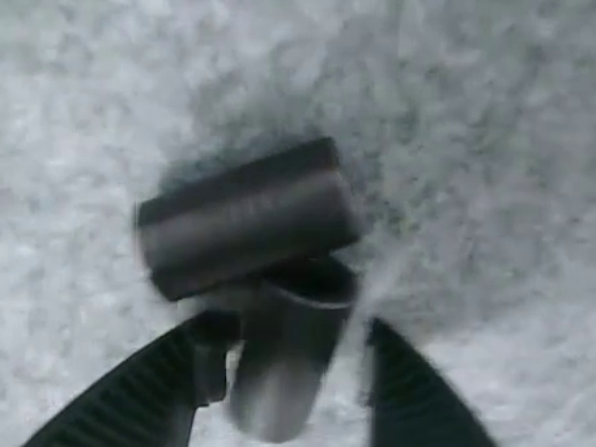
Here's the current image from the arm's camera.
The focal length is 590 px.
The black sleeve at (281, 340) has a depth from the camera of five inches.
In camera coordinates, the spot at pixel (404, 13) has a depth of four inches.
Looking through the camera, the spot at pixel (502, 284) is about five inches away.
